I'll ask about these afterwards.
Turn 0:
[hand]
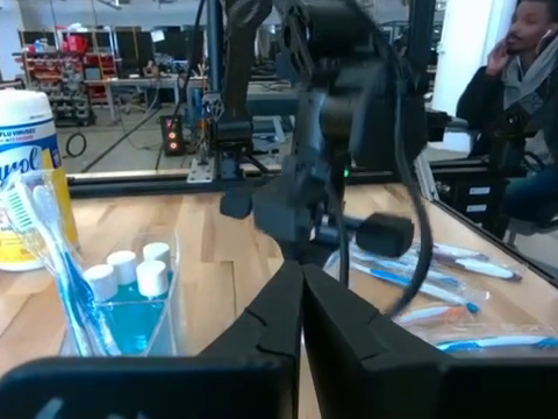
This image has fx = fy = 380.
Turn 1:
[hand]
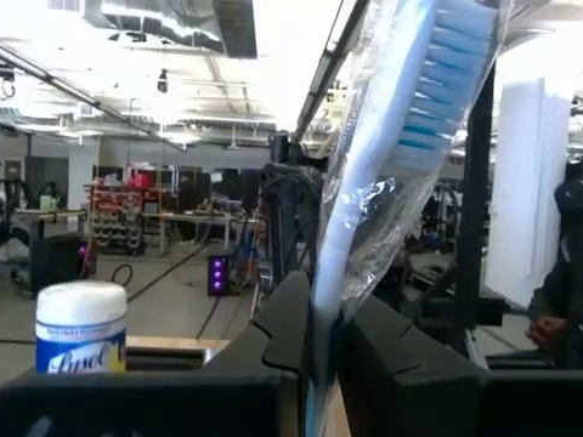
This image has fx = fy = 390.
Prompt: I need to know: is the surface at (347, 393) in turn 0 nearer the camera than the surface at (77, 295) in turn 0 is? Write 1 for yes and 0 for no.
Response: 1

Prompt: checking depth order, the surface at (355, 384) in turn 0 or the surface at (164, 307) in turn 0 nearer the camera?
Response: The surface at (355, 384) in turn 0

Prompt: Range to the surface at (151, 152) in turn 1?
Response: 459.1 cm

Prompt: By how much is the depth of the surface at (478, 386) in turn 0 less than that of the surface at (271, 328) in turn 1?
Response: 3.7 cm

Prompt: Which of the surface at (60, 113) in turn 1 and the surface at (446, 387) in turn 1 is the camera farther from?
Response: The surface at (60, 113) in turn 1

